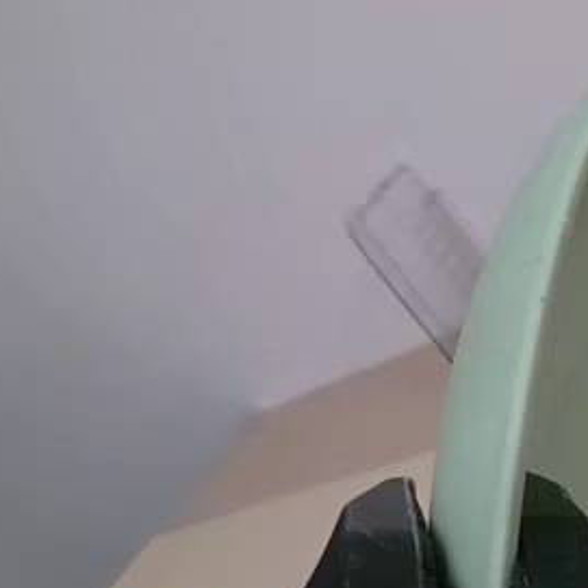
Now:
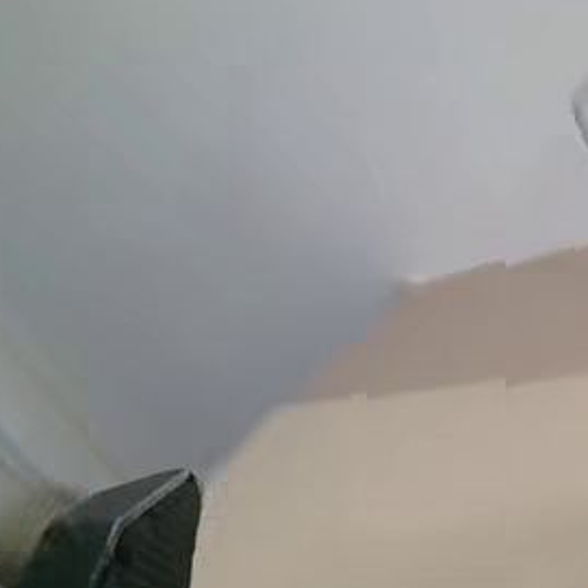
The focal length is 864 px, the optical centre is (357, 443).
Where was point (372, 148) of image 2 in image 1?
[201, 293]
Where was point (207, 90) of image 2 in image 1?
[44, 262]
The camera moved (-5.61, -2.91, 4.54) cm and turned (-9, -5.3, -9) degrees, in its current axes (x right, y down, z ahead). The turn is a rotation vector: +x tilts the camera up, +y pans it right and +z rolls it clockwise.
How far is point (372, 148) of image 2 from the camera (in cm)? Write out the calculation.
Same point in image 1: (201, 293)
Lens distortion: small
With the camera's turn undone = (201, 293) rotated by (9, 5.3, 9) degrees = (314, 134)
Parallax in x = 314 - 372 = -58 px
Pixels from centre = 314 - 357 = -43 px
Depth = (focal length * move right - pixels from centre * move ahead) / parallax = (864 * (-5.61) - (-43) * 4.54) / (-58) = (-4847.04 - (-195.22)) / (-58) = -4651.82 / (-58) = 80.2 cm
